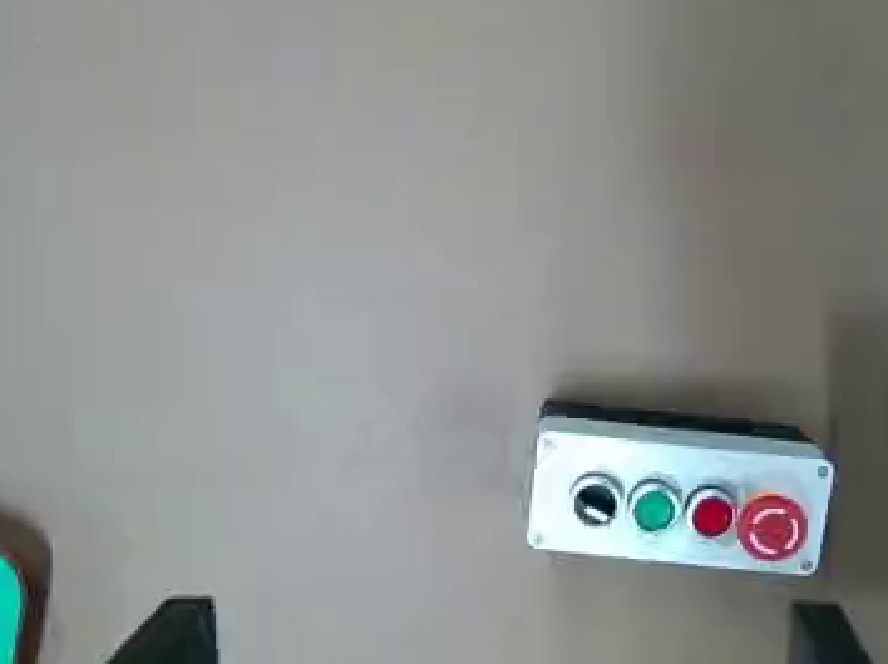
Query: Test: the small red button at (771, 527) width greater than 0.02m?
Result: yes
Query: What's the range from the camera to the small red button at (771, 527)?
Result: 54.1cm
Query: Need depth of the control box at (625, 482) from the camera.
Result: 55.4cm
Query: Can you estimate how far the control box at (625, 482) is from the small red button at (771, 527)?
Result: 8.4cm
